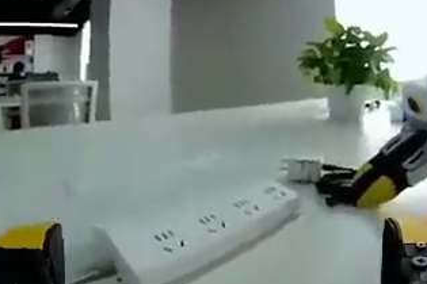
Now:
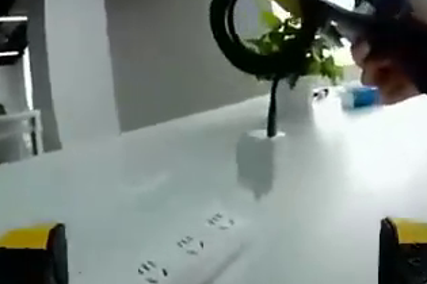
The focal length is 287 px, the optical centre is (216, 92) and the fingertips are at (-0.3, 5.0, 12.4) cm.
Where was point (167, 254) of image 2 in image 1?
[225, 212]
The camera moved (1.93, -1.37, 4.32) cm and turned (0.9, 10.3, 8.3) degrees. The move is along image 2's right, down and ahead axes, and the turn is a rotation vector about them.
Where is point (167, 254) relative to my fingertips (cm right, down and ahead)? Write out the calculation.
Same point in image 1: (225, 212)
Lens distortion: too large to triangulate
Estimated depth ≈ 19.1 cm
Right of the camera ≈ -3.7 cm
Down from the camera ≈ 12.4 cm
Offset = (right, down, depth) - fingertips = (-3.7, 12.4, 19.1) - (-0.3, 5.0, 12.4) = (-3.4, 7.4, 6.7) cm
If I closed now, would that point be between the fingertips? no
